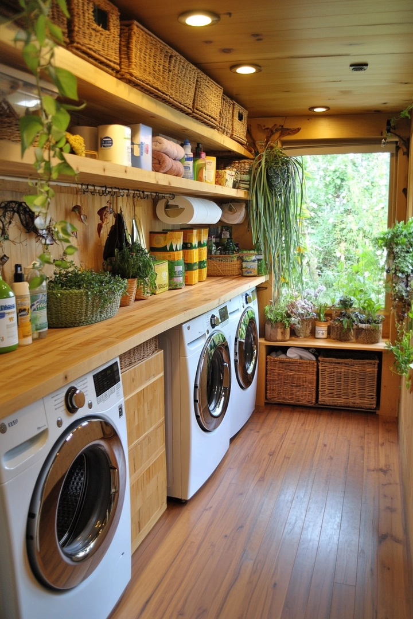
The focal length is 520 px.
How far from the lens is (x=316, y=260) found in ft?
13.6

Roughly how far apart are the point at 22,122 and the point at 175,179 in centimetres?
190

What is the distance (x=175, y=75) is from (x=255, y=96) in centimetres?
108

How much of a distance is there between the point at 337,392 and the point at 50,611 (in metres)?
2.75

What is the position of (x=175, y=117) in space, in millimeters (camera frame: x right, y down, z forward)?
(-146, -919, 2477)

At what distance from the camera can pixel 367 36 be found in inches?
87.1

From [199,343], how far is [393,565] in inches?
49.3

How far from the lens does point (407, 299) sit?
2.94 m

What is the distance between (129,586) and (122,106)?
1.90 meters

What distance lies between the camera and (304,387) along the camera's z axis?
3.84 m

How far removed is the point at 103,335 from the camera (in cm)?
188

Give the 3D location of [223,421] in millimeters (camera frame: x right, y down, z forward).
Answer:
(95, 629, 2912)

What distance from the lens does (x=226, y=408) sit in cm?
296

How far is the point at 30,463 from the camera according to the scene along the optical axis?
1312 mm

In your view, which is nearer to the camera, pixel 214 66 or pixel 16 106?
pixel 16 106

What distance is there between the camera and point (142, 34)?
199 centimetres

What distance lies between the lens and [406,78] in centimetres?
283

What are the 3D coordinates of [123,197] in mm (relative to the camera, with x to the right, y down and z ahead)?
(-452, -608, 2812)

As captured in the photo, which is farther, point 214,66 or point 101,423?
point 214,66

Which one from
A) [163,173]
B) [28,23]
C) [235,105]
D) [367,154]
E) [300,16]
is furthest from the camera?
[367,154]

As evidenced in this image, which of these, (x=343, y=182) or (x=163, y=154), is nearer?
(x=163, y=154)

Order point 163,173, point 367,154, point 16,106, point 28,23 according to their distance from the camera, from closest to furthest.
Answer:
1. point 28,23
2. point 16,106
3. point 163,173
4. point 367,154

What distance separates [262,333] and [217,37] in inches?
90.8
